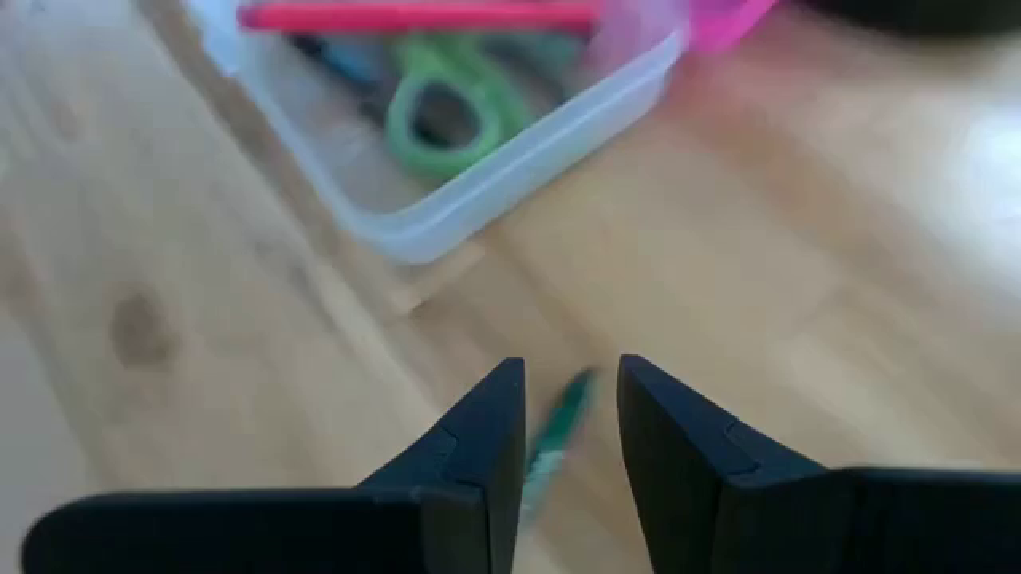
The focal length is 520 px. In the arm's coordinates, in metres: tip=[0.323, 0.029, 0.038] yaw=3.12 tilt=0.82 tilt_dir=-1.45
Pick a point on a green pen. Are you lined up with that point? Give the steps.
Green pen: pixel (549, 439)
Going straight down, the gripper lands at: (583, 427)
Offset right in the picture ≈ -0.011 m
Offset up in the picture ≈ -0.004 m
Picture right, in the arm's axes = (cos(yaw), sin(yaw)) = (cos(3.12), sin(3.12)) = (-1.000, 0.022)
Picture up, in the arm's axes = (-sin(yaw), cos(yaw)) = (-0.022, -1.000)
Move = offset right · picture right + offset up · picture up = -0.011 · (-1.000, 0.022) + (-0.004) · (-0.022, -1.000) = (0.011, 0.004) m
Target = tip + move = (0.323, 0.029) + (0.011, 0.004) = (0.334, 0.033) m
Length of the move = √(0.011² + 0.004²) = 0.012 m
Lined up (within 0.02 m)? 0.012 < 0.02, so yes
